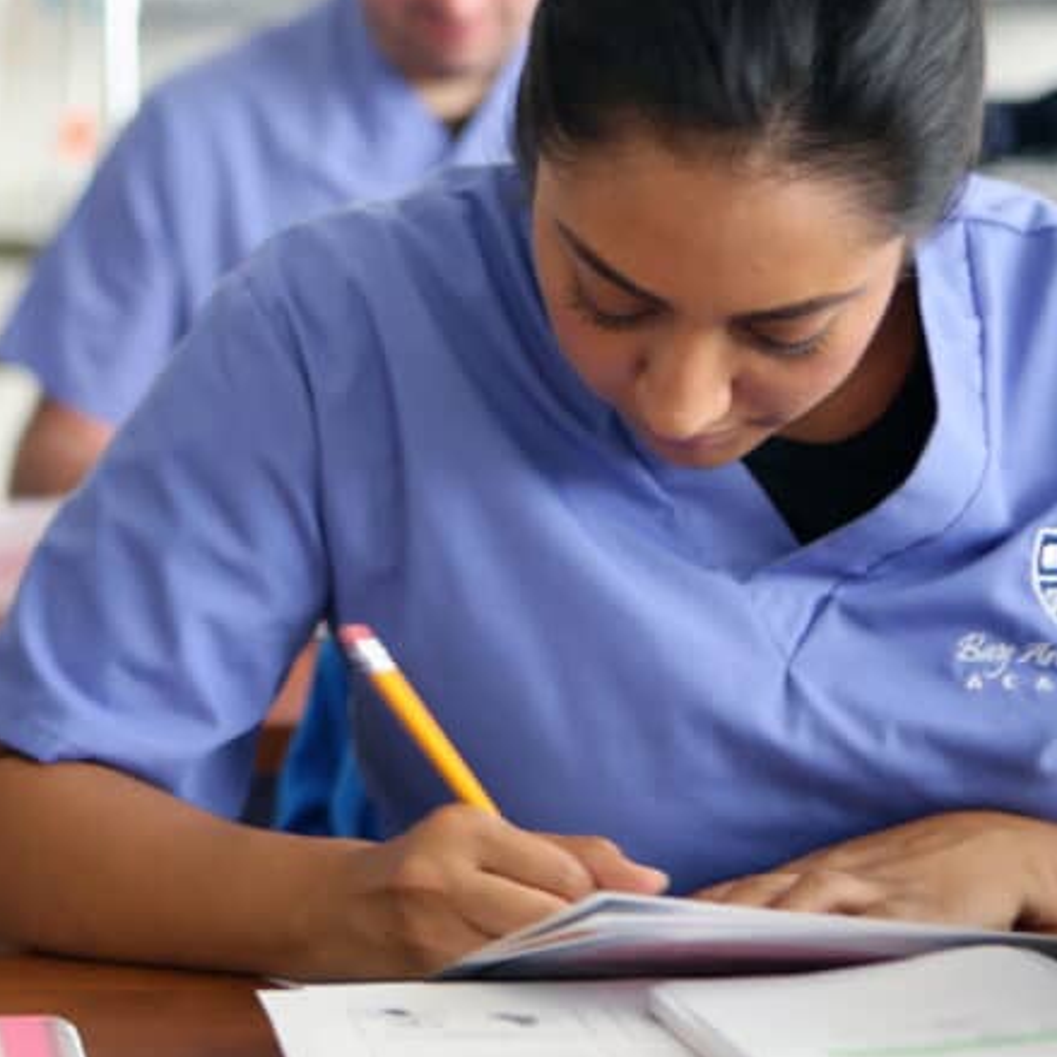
depth to the yellow pencil near (412, 716): 1.75 metres
